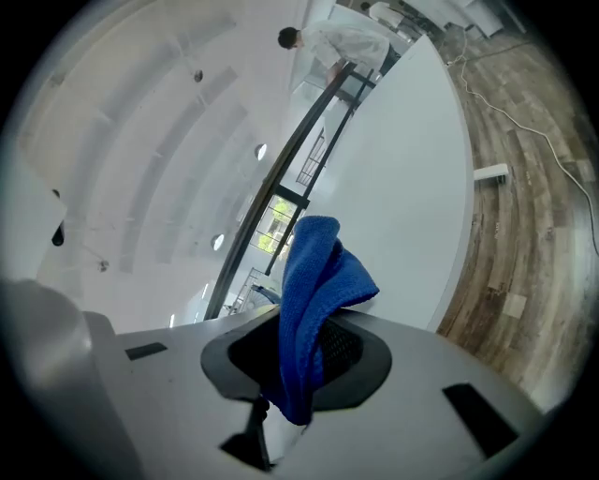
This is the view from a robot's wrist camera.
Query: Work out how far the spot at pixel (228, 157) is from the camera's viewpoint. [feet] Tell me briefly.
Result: 13.3 feet from the camera.
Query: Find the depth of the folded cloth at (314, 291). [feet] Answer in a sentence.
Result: The depth is 0.3 feet.
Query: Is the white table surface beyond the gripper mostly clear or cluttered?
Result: The white table surface is mostly clear.
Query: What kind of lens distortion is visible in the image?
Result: The image shows strong fisheye distortion, with curved lines and dark, rounded corners.
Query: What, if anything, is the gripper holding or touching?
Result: The gripper appears to be holding a blue cloth.
